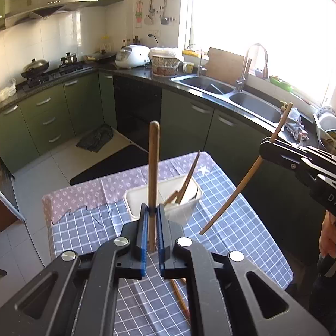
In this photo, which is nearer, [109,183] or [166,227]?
[166,227]

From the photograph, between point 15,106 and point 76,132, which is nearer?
point 15,106

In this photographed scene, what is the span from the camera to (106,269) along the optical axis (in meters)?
0.06

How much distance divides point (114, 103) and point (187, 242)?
66.67 inches

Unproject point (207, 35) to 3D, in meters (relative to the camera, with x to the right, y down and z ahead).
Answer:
(0.414, -1.251, 1.193)

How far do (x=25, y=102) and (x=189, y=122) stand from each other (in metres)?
1.42

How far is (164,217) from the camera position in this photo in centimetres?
10.3

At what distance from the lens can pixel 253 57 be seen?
101.3 centimetres

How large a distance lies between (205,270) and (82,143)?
76.83 inches

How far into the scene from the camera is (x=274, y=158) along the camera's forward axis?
0.14 meters

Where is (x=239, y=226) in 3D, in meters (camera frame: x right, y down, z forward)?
(0.216, 0.171, 0.446)

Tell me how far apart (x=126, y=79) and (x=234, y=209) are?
1.27 metres

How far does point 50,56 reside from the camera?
4.076 ft

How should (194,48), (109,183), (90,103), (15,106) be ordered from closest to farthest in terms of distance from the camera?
(109,183)
(15,106)
(194,48)
(90,103)

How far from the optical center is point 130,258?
73mm

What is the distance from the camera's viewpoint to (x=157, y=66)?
3.534ft

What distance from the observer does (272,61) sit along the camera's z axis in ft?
3.09

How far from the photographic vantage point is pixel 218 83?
3.823 ft

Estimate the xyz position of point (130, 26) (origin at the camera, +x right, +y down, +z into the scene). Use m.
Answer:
(-0.385, -1.634, 1.376)

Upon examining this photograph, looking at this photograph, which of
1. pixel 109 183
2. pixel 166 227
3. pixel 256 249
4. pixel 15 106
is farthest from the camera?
pixel 15 106

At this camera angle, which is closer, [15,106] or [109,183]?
[109,183]

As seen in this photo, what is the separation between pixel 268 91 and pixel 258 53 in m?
0.33

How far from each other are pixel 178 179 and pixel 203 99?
714 mm
